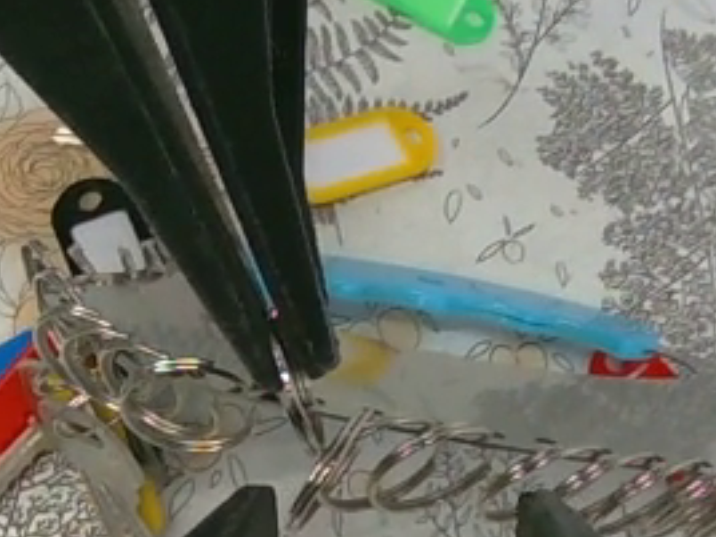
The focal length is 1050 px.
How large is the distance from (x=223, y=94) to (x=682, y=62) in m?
0.235

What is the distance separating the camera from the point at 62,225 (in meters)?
0.263

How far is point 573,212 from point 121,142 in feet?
0.628

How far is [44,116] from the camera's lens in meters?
0.278

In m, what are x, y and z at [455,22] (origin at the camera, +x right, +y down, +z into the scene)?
(0.029, -0.071, 0.314)

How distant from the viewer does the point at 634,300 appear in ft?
0.953

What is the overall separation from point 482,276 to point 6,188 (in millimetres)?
124

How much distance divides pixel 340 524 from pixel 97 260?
0.284ft

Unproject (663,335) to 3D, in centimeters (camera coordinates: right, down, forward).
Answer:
(8.5, 1.9, 28.7)

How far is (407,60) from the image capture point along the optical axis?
30.8cm

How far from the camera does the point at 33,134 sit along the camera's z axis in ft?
0.903

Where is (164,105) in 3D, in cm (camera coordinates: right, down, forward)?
(-2.3, -1.9, 13.0)

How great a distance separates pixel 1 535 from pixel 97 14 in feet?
0.497

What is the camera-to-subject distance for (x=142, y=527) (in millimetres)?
232

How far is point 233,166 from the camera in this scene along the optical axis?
0.134 metres

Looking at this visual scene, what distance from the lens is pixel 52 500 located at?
0.238m

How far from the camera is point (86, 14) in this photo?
0.395 feet
